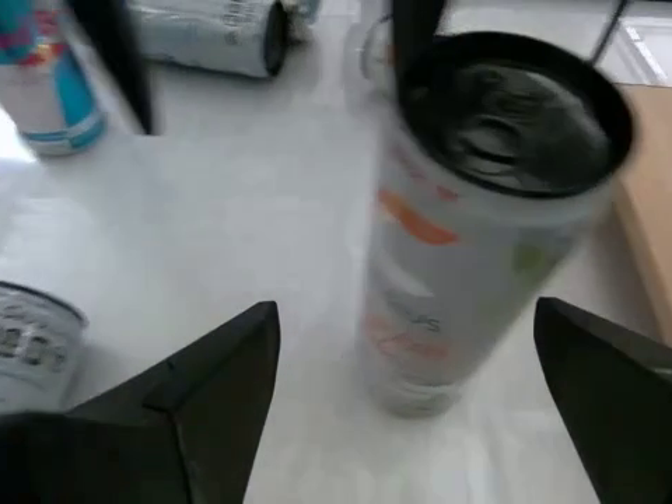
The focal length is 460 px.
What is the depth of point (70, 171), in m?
0.288
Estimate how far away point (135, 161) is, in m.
0.296
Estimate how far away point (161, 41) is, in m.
0.321
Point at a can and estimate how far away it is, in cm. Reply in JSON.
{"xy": [507, 128], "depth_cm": 9.8}
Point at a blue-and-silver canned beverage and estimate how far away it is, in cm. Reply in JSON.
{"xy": [6, 30], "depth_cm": 22.8}
